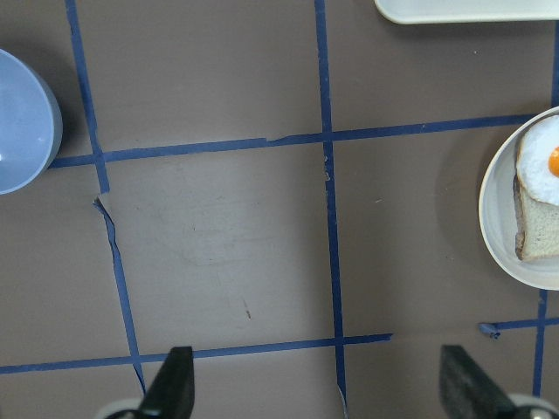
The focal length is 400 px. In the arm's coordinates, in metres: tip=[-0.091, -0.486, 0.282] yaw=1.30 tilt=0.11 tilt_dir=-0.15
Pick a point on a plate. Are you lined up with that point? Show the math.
Plate: pixel (498, 217)
Going straight down, the gripper lands at: (289, 207)
Gap right in the picture ~ 0.224 m
Gap up in the picture ~ -0.014 m
Picture right, in the arm's axes = (cos(yaw), sin(yaw)) = (cos(1.30), sin(1.30)) = (0.267, 0.964)
Picture up, in the arm's axes = (-sin(yaw), cos(yaw)) = (-0.964, 0.267)
Move = gap right * picture right + gap up * picture up = 0.224 * (0.267, 0.964) + (-0.014) * (-0.964, 0.267) = (0.073, 0.212) m
New position = tip + move = (-0.091, -0.486) + (0.073, 0.212) = (-0.018, -0.274) m
Length of the move = sqrt(0.073**2 + 0.212**2) = 0.224 m
Lined up (within 0.02 m)? 0.224 >= 0.02, so no
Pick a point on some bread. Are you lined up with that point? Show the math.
Bread: pixel (536, 217)
Going straight down, the gripper lands at: (289, 207)
Gap right in the picture ~ 0.261 m
Gap up in the picture ~ -0.012 m
Picture right, in the arm's axes = (cos(yaw), sin(yaw)) = (cos(1.30), sin(1.30)) = (0.267, 0.964)
Picture up, in the arm's axes = (-sin(yaw), cos(yaw)) = (-0.964, 0.267)
Move = gap right * picture right + gap up * picture up = 0.261 * (0.267, 0.964) + (-0.012) * (-0.964, 0.267) = (0.081, 0.248) m
New position = tip + move = (-0.091, -0.486) + (0.081, 0.248) = (-0.010, -0.238) m
Length of the move = sqrt(0.081**2 + 0.248**2) = 0.261 m
Lined up (within 0.02 m)? 0.261 >= 0.02, so no
